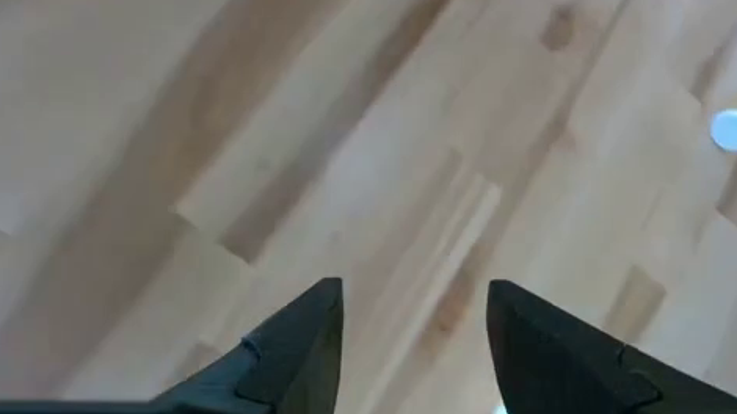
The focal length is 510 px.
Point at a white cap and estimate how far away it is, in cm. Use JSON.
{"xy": [736, 127], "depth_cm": 32.5}
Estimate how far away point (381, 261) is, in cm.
26.2
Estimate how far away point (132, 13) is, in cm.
23.7
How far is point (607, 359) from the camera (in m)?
0.071
